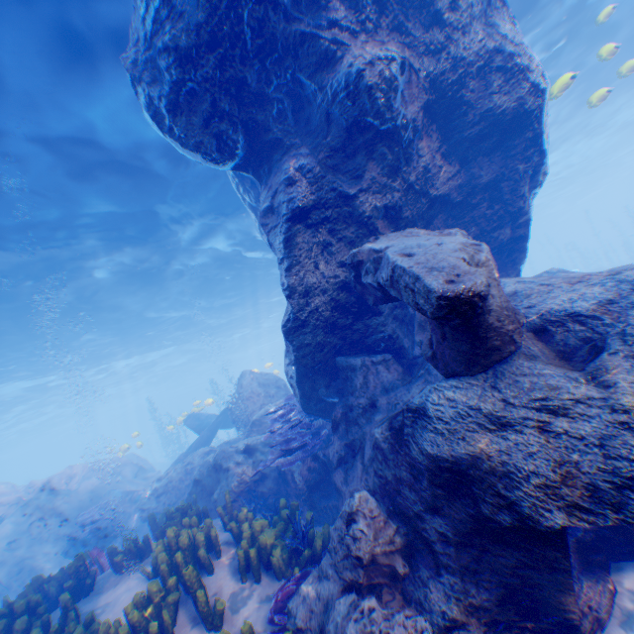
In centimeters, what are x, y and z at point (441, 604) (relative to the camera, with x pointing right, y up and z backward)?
(126, -292, -322)

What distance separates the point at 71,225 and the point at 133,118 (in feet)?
18.4

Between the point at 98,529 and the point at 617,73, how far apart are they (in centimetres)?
2556

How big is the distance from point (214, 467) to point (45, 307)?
15.3 meters

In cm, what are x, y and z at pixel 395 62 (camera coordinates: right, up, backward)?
(122, 394, -491)

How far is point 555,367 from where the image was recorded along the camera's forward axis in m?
3.27

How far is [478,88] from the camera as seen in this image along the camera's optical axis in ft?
19.4

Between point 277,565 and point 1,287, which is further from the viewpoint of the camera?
point 1,287

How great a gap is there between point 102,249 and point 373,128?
46.7 feet

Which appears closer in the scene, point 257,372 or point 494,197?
point 494,197

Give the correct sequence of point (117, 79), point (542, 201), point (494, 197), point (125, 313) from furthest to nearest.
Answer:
point (542, 201)
point (125, 313)
point (117, 79)
point (494, 197)

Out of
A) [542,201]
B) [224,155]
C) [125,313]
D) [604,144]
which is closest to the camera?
[224,155]

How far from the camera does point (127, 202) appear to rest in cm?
1250

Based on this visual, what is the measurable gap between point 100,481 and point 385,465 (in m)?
17.3

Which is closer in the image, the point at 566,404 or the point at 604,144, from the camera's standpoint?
the point at 566,404

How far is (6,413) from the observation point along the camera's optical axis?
112ft

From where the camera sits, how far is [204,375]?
74.3 meters

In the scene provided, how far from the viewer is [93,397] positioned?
148 feet

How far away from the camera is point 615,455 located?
247 centimetres

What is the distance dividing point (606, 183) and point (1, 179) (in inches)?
3029

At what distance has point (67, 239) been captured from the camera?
42.8ft

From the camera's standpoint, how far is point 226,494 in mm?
6926

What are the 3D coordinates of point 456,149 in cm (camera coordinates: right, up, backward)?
(280, 337, -637)
